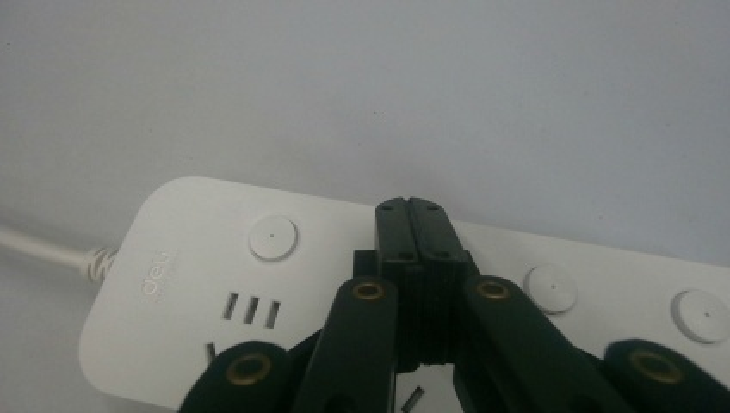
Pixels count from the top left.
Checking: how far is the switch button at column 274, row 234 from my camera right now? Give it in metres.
~0.11 metres
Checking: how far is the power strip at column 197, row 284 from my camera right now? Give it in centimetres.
~11 centimetres
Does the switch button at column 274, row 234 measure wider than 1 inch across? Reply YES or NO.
NO
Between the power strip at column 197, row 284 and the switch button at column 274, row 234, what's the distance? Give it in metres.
~0.03 metres
